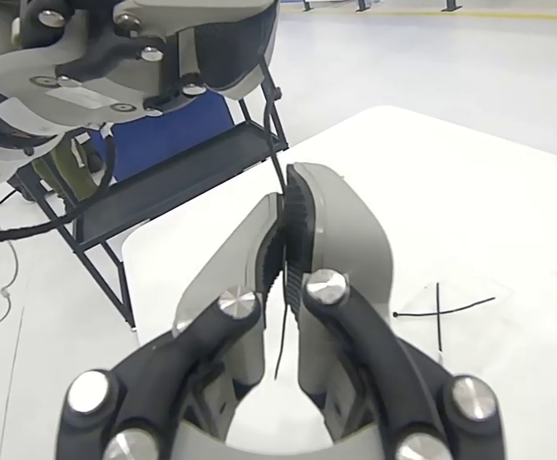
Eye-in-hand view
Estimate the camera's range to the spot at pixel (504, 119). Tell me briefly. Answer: Depth: 183.6cm.
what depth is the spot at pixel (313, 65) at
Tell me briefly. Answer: 330.9cm or so.
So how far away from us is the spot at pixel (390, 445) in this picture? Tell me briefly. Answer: About 6.3cm.
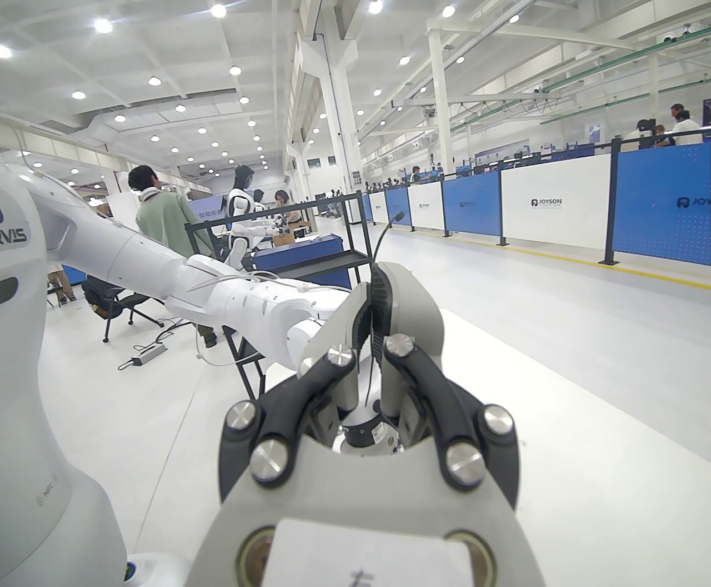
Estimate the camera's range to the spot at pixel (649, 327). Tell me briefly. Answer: Depth: 158.9cm.
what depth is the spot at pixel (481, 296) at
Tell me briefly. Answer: 239.9cm or so.
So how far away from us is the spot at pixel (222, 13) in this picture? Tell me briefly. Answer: About 305.1cm.
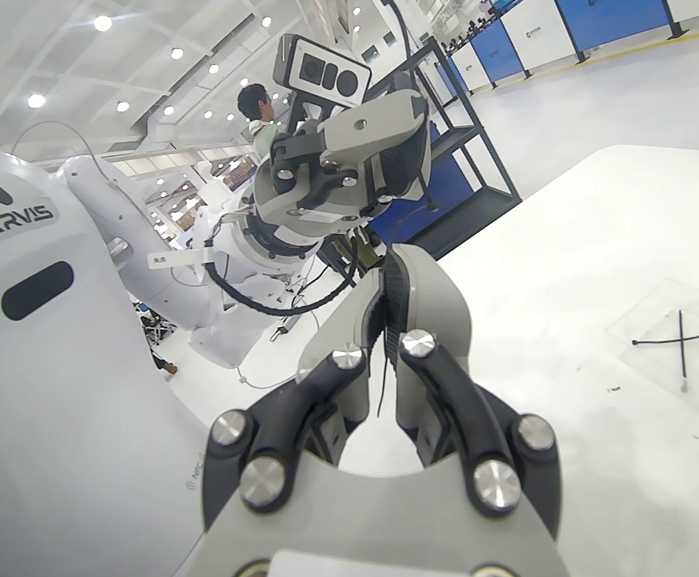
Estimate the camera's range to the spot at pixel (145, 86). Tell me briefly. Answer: Depth: 474.4cm.
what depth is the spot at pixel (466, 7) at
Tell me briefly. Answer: 469.1cm or so.
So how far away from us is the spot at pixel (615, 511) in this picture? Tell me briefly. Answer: About 23.4cm.
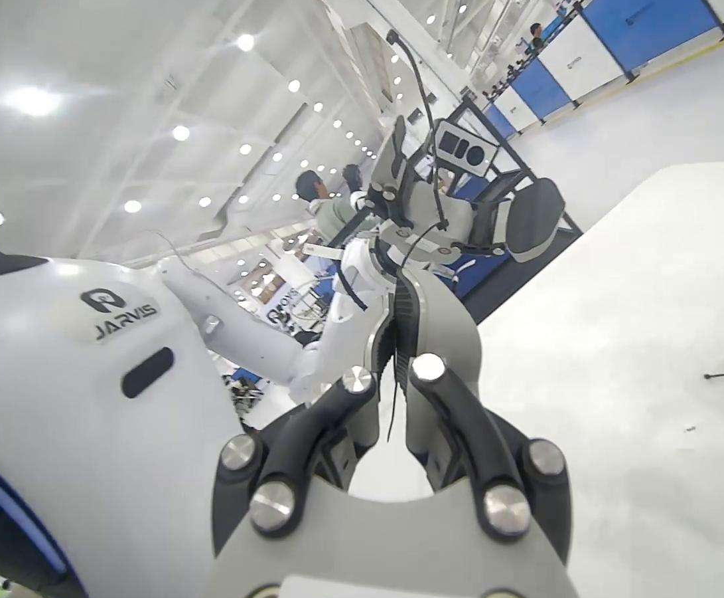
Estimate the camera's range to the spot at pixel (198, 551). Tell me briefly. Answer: Depth: 30.3cm.
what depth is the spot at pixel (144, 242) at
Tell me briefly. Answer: 524.2cm or so.
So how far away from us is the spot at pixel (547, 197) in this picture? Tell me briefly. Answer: About 21.1cm.
